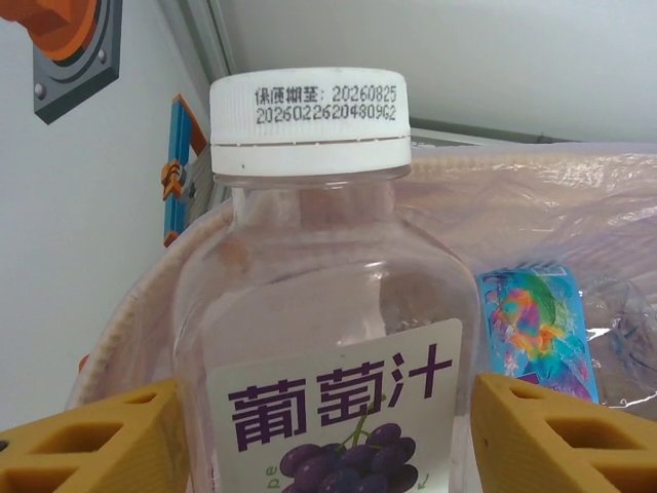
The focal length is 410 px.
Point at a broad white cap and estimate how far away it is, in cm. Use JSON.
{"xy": [291, 122], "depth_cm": 6.8}
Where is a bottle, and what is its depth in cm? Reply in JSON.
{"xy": [326, 318], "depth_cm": 7.4}
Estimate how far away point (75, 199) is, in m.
0.24
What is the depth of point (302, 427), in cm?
7.7
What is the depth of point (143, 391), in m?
0.08
